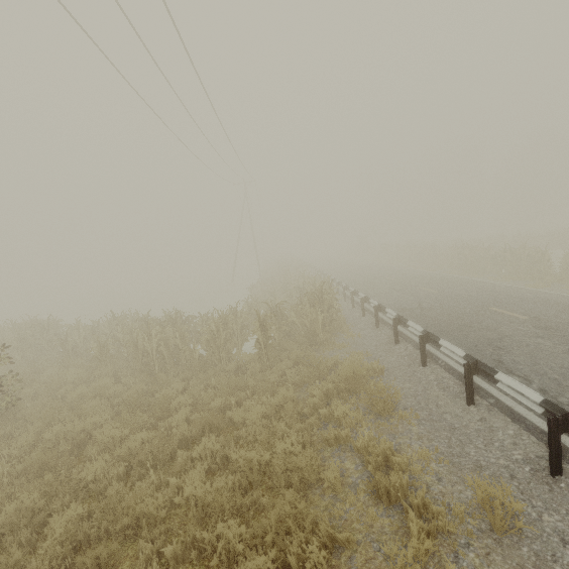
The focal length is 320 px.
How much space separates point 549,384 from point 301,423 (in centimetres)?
504

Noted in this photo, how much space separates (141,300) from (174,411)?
1368 inches

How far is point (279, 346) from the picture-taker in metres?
11.1

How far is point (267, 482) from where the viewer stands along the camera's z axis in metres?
5.46

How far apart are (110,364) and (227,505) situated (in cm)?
917

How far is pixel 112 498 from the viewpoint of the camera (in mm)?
5072

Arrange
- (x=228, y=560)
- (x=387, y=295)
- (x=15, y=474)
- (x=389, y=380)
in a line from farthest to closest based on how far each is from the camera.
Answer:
(x=387, y=295)
(x=389, y=380)
(x=15, y=474)
(x=228, y=560)

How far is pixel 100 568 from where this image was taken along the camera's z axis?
4.34 meters

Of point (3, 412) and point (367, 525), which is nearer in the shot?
point (367, 525)

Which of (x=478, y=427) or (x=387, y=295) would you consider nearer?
(x=478, y=427)

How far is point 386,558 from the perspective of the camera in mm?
3737

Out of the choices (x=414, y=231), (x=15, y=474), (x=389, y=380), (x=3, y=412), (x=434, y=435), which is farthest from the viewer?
(x=414, y=231)

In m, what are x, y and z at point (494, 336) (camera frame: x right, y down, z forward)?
(6.06, 1.50, 9.23)

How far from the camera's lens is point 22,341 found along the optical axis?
14248 mm

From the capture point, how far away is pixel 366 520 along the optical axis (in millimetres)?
4245

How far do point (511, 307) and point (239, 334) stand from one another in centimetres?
1018

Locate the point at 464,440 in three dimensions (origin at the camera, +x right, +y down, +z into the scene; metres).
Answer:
(3.06, 2.65, 5.47)

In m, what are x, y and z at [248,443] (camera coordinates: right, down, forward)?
(-0.69, 3.10, 6.34)

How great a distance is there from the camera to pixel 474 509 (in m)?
4.15

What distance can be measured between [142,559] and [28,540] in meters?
2.10

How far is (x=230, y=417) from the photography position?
7.40m

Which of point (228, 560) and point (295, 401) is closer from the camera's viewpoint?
point (228, 560)
